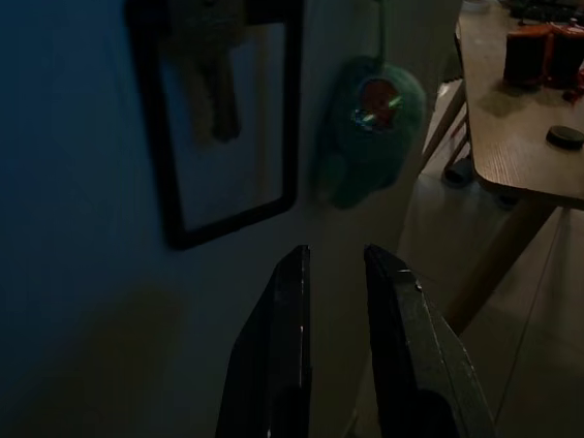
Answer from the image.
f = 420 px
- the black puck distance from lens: 55 centimetres
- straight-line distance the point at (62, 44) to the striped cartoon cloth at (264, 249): striped cartoon cloth not found
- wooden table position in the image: (532, 162)
